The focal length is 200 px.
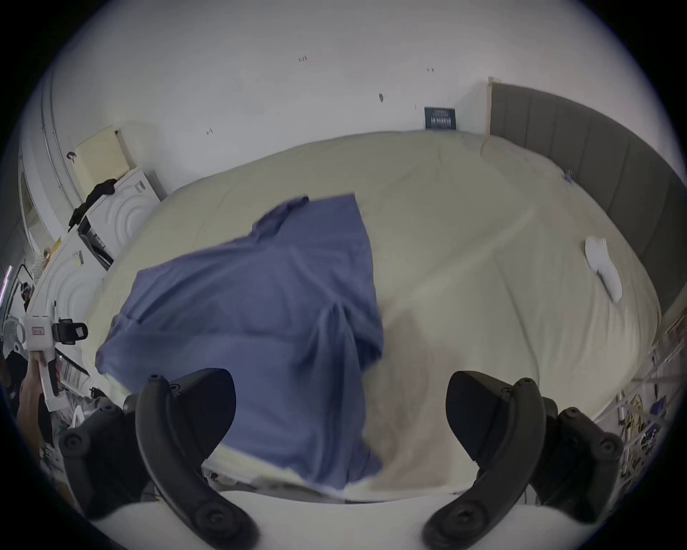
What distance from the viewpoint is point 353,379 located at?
0.196 meters

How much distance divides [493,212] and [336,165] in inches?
18.86

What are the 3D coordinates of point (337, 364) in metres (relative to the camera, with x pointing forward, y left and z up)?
(0.209, 0.006, -0.097)

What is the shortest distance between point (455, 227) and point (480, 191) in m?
0.181

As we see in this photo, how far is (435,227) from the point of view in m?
0.339

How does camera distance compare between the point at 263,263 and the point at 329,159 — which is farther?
the point at 329,159

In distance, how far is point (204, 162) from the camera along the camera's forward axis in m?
0.971

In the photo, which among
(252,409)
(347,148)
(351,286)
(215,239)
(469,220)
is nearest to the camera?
(252,409)

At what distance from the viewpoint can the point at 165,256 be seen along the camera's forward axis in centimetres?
45.9

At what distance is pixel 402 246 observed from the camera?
1.062 ft

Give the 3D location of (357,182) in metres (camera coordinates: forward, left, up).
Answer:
(0.492, -0.035, 0.241)

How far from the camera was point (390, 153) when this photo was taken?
0.618m

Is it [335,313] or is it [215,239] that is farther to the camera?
[215,239]

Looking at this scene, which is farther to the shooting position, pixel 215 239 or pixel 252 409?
pixel 215 239

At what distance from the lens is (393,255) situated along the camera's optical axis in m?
0.315

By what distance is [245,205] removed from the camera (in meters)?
0.526

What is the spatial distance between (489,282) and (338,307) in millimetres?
225

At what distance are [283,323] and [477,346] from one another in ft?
0.823

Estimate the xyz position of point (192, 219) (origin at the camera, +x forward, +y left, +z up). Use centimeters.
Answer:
(57.7, 53.9, 20.0)

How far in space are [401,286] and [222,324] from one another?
0.278m

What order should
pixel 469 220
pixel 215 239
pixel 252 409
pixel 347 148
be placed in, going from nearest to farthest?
pixel 252 409
pixel 469 220
pixel 215 239
pixel 347 148

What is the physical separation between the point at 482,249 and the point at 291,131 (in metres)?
1.074

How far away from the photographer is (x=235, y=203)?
1.814ft
